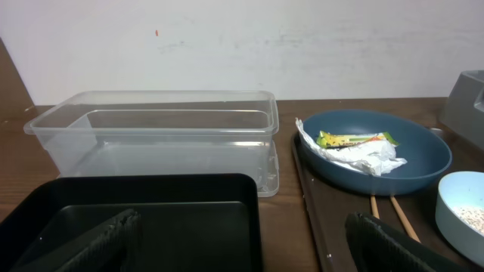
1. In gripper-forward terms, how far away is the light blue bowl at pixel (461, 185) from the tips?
16.2 centimeters.
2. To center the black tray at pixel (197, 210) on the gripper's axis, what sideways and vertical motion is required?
Left by 5.8 centimeters, down by 15.0 centimeters.
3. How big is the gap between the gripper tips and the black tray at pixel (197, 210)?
23.3 centimeters.
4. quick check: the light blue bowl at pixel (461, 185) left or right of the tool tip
Right.
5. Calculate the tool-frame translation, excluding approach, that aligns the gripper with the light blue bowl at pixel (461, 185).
Right by 25.7 centimeters, down by 10.6 centimeters.
